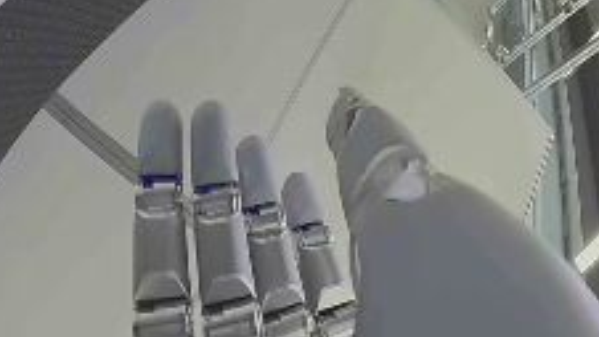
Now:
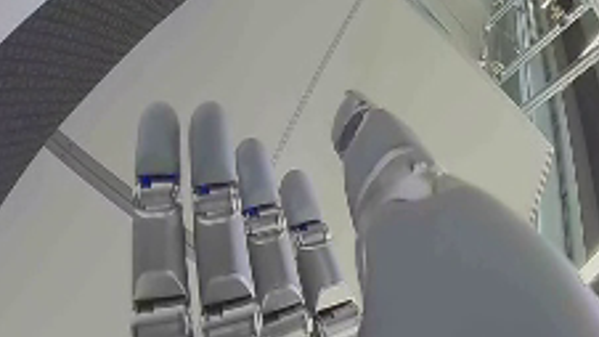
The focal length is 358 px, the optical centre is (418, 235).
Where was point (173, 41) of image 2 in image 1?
[177, 8]
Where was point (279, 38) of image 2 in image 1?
[283, 10]
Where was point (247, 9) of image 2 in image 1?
out of view
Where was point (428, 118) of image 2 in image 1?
[429, 96]
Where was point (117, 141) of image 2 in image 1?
[119, 106]
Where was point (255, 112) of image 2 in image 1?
[257, 83]
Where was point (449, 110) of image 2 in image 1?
[450, 89]
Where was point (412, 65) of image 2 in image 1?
[415, 42]
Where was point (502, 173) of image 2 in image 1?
[501, 155]
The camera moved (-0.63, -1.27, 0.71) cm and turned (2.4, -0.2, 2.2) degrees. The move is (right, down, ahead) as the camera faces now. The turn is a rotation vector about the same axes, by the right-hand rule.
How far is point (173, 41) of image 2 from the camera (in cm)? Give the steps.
In image 1: (177, 8)
Lens distortion: too large to triangulate
Depth by eye ≈ 88.3 cm
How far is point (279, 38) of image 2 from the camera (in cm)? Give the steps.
In image 1: (283, 10)
Lens distortion: too large to triangulate
Depth by eye ≈ 112.8 cm
